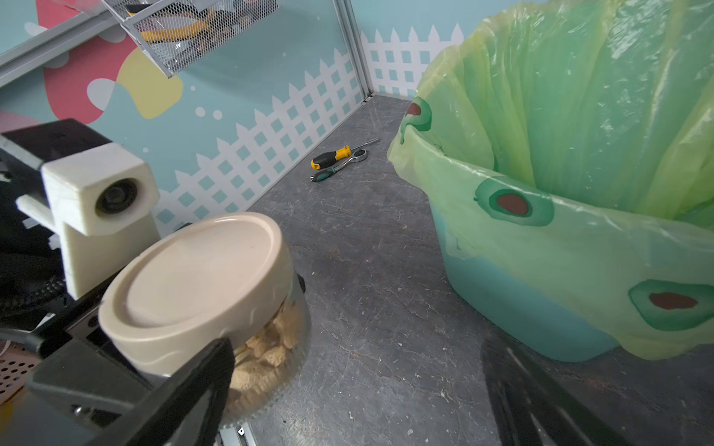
Would an arrow drawn from the gripper pointing away from the beige lid aim to the right or left? Right.
Would swinging the camera left bring the beige lid closer to the middle of the image? Yes.
